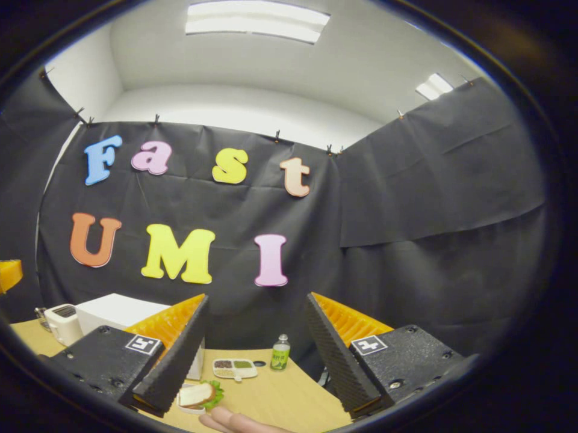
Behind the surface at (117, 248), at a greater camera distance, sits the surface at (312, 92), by 121.7 cm.
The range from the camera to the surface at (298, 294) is 94.4 cm.
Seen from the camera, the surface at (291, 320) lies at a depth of 88.4 cm.
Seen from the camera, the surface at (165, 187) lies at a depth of 83.4 cm.
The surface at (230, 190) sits 97.4 cm from the camera.
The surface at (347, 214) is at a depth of 109.1 cm.
